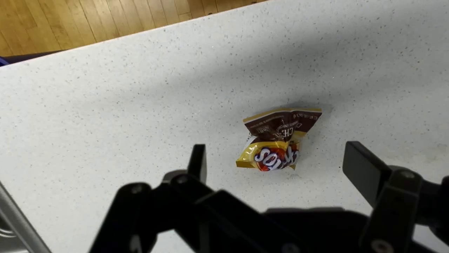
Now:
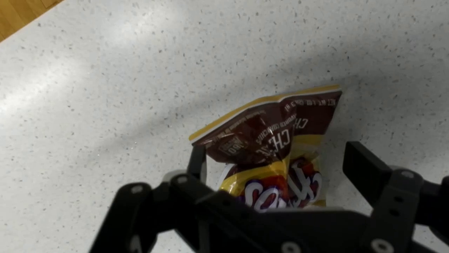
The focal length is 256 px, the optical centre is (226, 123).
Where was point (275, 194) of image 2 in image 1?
[275, 157]
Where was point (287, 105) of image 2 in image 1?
[294, 115]
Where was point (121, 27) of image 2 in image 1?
[213, 46]
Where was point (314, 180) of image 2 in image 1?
[295, 153]
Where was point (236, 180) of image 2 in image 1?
[257, 145]
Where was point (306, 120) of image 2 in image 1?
[301, 124]
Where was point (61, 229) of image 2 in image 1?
[134, 151]
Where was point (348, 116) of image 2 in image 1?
[320, 124]
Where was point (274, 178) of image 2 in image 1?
[276, 148]
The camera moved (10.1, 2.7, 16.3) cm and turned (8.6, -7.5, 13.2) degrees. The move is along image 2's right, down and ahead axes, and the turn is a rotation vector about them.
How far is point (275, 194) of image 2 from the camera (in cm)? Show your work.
Match in image 1: (275, 157)
Lens distortion: small
With the camera's turn undone = (275, 157) rotated by (-8.6, 7.5, -13.2) degrees = (324, 182)
Disparity in x = 324 − 275 = 49 px
Pixels from centre = 324 − 226 = 98 px
Depth = (focal length × move right − pixels from centre × move ahead) ÷ disparity = (256 × 10.1 − 98 × 16.3) ÷ 49 = (2585.6 − 1597.4) ÷ 49 = 988.2 ÷ 49 = 20.2 cm
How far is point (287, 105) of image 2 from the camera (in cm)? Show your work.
Match in image 1: (294, 115)
Lens distortion: small
With the camera's turn undone = (294, 115) rotated by (-8.6, 7.5, -13.2) degrees = (332, 134)
Disparity in x = 332 − 287 = 45 px
Pixels from centre = 332 − 226 = 106 px
Depth = (focal length × move right − pixels from centre × move ahead) ÷ disparity = (256 × 10.1 − 106 × 16.3) ÷ 45 = (2585.6 − 1727.8) ÷ 45 = 857.8 ÷ 45 = 19.1 cm
